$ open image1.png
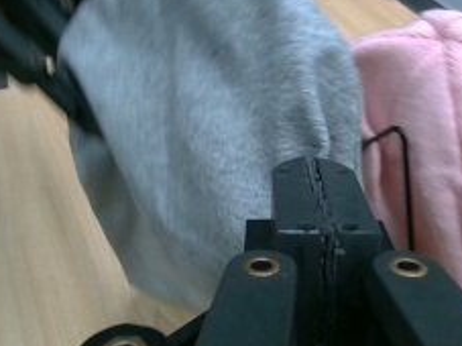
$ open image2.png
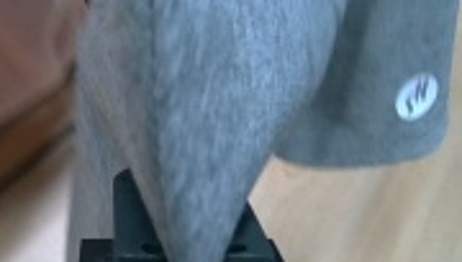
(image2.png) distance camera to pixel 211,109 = 3.5 inches
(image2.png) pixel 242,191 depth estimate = 3.7 inches
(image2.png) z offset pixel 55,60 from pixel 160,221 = 6.7 inches
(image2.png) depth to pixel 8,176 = 11.3 inches
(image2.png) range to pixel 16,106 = 10.2 inches
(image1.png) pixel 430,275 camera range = 2.5 inches
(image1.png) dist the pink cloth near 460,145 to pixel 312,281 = 5.8 inches
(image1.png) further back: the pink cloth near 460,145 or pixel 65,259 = pixel 65,259
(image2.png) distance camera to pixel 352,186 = 14.1 inches
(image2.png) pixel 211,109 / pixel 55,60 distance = 7.6 inches
